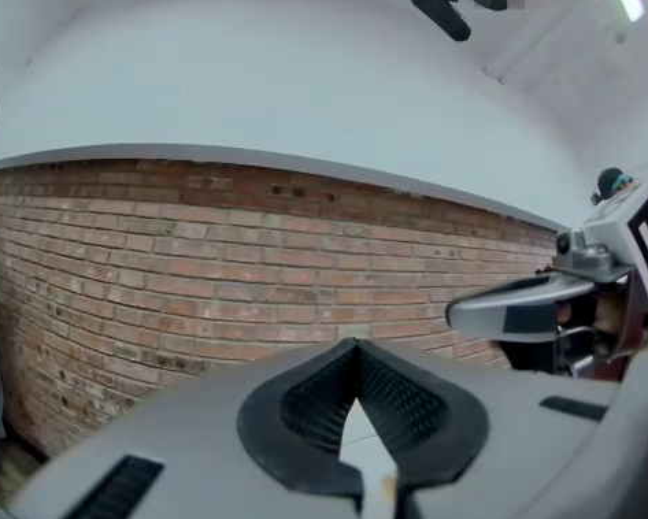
Pixel (x=208, y=269) and pixel (x=359, y=418) differ in depth, and the closer of them is pixel (x=359, y=418).
Measured from the camera, the closer of pixel (x=474, y=260) and pixel (x=370, y=166) is pixel (x=370, y=166).
The actual distance between pixel (x=208, y=269) and pixel (x=215, y=148) is close to thirty-eight centimetres.
